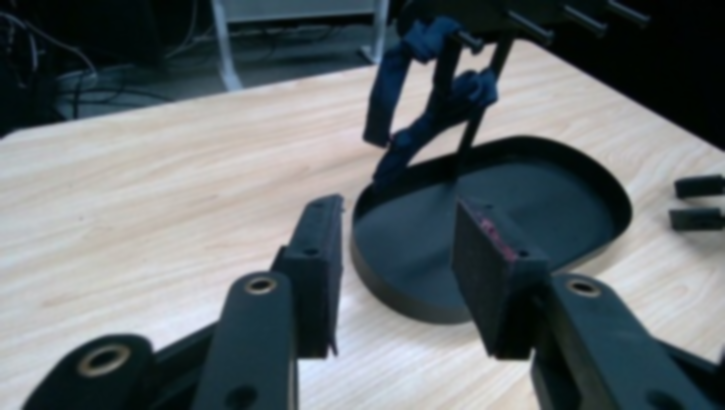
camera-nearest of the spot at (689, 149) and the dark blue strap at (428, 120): The dark blue strap at (428, 120)
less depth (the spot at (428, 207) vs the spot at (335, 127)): The spot at (428, 207)
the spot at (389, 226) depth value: 35.3 cm
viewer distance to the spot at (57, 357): 24.8 cm
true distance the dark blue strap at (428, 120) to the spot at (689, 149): 45.8 cm
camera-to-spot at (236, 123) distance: 43.7 cm
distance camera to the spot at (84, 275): 29.0 cm
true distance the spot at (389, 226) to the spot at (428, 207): 4.9 cm
